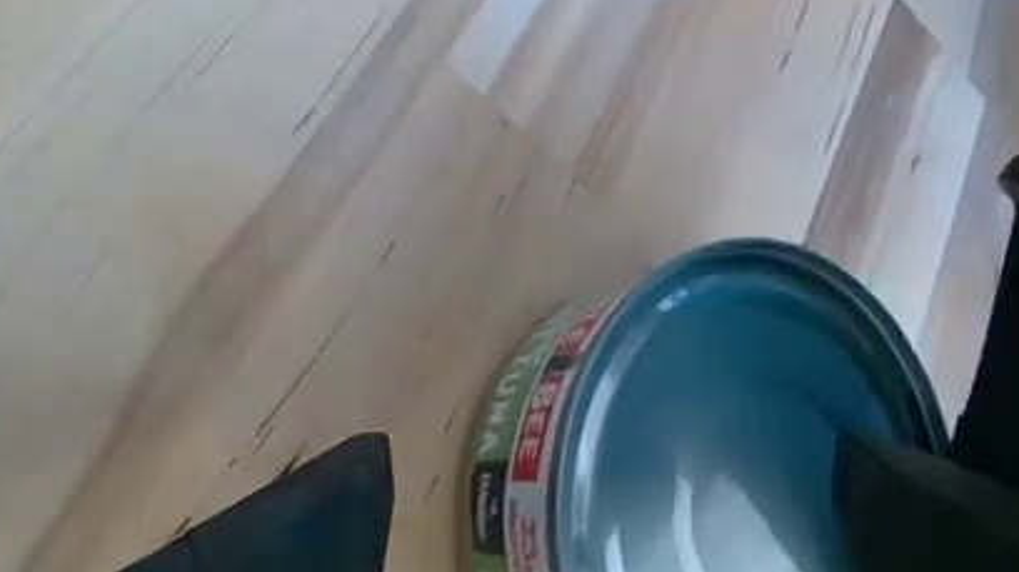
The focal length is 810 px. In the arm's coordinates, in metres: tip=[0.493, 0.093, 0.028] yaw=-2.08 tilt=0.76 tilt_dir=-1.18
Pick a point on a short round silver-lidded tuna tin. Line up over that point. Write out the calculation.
Short round silver-lidded tuna tin: pixel (723, 510)
Spot straight below the gripper: (617, 462)
Gap right in the picture ≈ 0.019 m
Gap up in the picture ≈ -0.007 m
Picture right, in the arm's axes = (cos(yaw), sin(yaw)) = (cos(-2.08), sin(-2.08)) = (-0.487, -0.873)
Picture up, in the arm's axes = (-sin(yaw), cos(yaw)) = (0.873, -0.487)
Move = gap right × picture right + gap up × picture up = 0.019 × (-0.487, -0.873) + (-0.007) × (0.873, -0.487) = (-0.015, -0.013) m
Goal = tip + move = (0.493, 0.093) + (-0.015, -0.013) = (0.478, 0.080) m
Distance to move = √((-0.015)² + (-0.013)²) = 0.01985 m
Already lined up (within 0.02 m)? 0.01985 < 0.02, so yes
